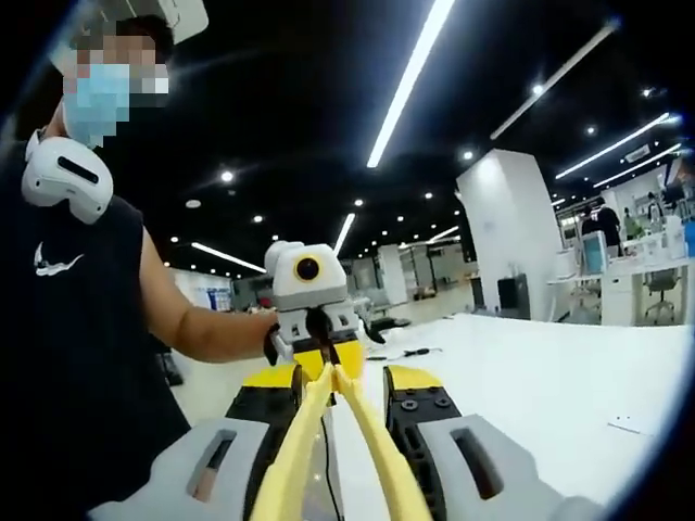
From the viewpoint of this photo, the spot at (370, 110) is 200 cm away.
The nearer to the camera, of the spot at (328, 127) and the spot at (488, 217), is the spot at (328, 127).
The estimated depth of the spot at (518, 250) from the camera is 223 cm.
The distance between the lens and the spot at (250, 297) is 546 cm.
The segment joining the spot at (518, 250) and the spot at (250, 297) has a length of 564 cm.
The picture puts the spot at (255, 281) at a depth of 548 cm.
